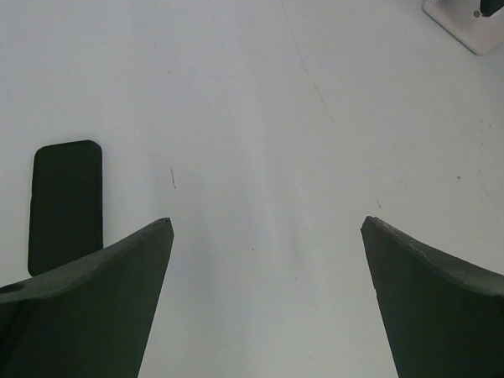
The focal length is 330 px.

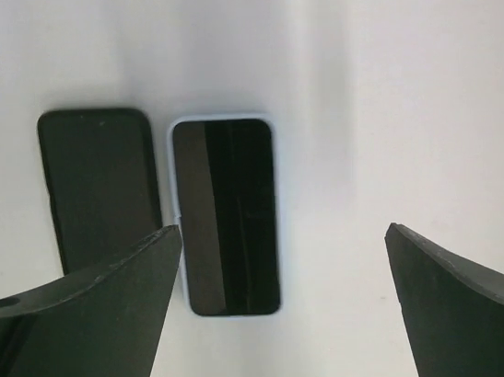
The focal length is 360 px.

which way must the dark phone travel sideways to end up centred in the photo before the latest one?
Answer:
Right
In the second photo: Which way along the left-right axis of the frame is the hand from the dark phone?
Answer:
Right
